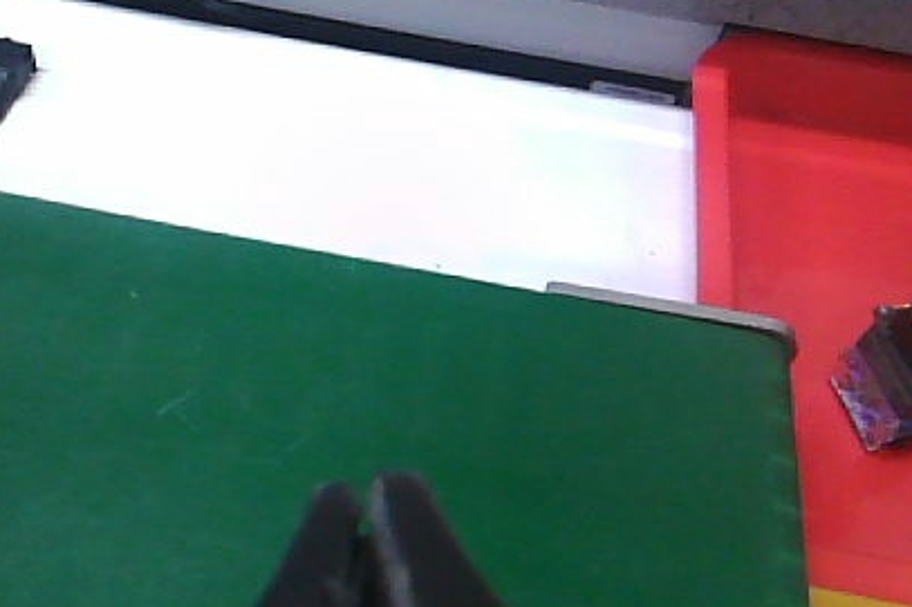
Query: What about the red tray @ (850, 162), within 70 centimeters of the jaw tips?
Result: Yes.
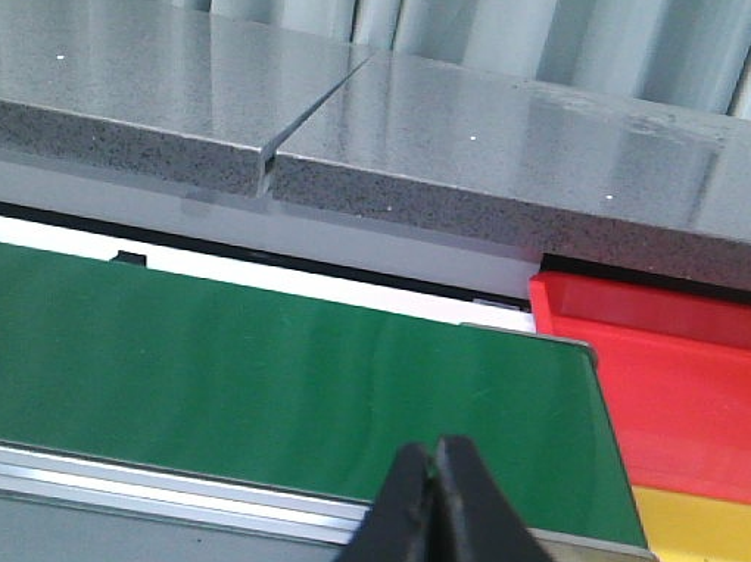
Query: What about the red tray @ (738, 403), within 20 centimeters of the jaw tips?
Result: No.
